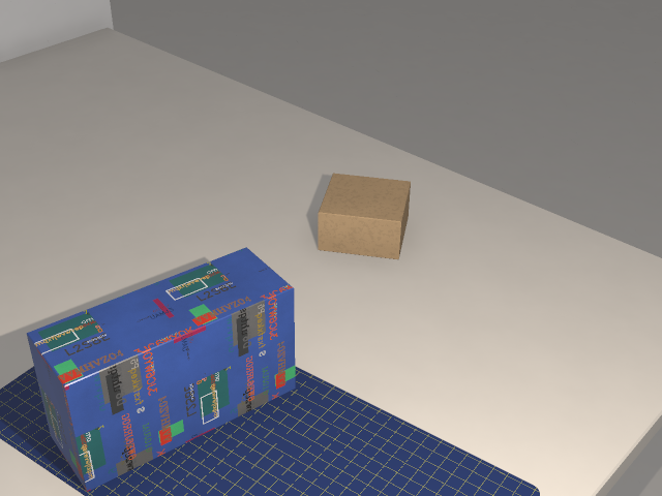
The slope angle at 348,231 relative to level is 90°.
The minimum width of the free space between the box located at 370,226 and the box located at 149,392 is 0.18m.
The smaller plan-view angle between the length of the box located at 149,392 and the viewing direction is 53°.
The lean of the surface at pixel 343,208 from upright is 90°.
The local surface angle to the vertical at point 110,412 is 0°.
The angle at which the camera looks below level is 35°.
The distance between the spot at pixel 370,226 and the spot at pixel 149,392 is 0.36m.
